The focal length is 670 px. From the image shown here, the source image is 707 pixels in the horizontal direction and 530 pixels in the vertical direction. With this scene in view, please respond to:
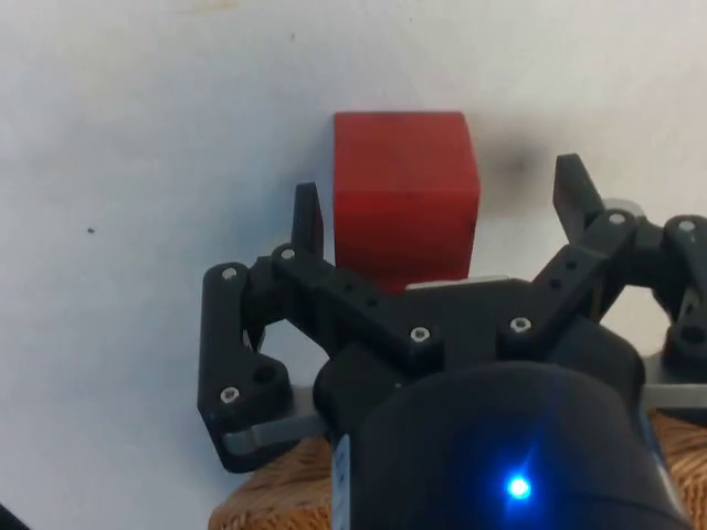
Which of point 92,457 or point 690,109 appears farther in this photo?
point 92,457

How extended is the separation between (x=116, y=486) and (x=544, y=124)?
34.0cm

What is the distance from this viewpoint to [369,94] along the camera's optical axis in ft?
0.800

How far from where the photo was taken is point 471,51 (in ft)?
0.766

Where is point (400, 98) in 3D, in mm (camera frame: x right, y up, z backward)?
(16, 65, -245)

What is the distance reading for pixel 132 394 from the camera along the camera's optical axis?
364 mm

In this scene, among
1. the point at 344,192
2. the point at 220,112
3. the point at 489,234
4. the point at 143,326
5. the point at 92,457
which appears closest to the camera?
the point at 344,192

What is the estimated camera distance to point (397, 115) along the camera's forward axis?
0.806 ft

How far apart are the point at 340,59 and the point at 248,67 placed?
0.033m

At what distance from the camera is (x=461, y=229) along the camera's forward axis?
21.9 cm

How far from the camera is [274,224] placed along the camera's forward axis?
0.933 feet

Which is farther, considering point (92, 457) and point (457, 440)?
point (92, 457)

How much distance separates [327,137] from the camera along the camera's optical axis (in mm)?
256

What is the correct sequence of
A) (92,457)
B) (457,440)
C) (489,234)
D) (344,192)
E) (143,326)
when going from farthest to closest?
(92,457) > (143,326) > (489,234) > (344,192) > (457,440)

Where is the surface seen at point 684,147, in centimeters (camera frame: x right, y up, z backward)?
(12.7, 5.0, -26.2)

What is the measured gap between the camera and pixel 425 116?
0.245 m

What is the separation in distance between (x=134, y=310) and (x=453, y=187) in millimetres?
178

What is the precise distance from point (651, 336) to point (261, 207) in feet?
0.671

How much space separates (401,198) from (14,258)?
0.605 feet

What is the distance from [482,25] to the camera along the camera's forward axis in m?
0.227

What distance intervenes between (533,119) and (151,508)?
0.351 meters

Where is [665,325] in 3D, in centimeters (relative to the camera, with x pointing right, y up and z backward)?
(15.2, -2.4, -33.3)

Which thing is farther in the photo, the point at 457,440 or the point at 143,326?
the point at 143,326
